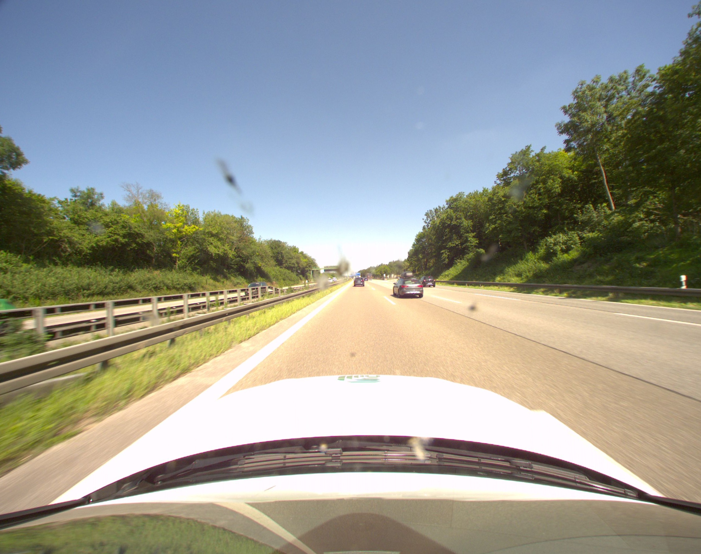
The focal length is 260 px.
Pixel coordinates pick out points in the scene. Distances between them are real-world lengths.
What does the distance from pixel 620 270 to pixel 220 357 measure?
980 inches

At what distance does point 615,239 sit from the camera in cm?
2101

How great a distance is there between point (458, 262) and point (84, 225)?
58357 millimetres

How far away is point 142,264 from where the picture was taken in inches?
1458

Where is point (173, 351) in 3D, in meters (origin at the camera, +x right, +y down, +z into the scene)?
(-3.16, 1.31, 4.56)

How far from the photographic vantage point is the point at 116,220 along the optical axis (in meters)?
31.9

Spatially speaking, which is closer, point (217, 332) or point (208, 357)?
point (208, 357)

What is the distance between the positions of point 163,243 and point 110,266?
12.8 meters

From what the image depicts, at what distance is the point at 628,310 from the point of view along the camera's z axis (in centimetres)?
1019

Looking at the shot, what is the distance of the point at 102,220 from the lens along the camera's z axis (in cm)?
3002

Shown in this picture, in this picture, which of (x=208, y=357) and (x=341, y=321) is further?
(x=341, y=321)

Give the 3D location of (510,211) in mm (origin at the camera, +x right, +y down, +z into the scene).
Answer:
(20140, -8249, 34027)

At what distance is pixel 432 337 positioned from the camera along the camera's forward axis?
6.41m

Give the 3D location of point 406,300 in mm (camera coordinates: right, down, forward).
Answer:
(3230, 1548, 16724)

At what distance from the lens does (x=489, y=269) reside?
122 feet

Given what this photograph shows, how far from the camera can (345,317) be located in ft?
31.9

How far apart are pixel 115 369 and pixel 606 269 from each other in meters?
27.0

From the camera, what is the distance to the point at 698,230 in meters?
16.8

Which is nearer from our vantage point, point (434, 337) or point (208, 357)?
point (208, 357)

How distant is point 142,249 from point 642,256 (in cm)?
5365

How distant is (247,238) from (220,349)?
65639 millimetres

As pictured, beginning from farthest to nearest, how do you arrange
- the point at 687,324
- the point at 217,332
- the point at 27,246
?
the point at 27,246, the point at 687,324, the point at 217,332

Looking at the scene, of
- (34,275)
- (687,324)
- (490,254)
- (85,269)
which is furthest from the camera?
(490,254)
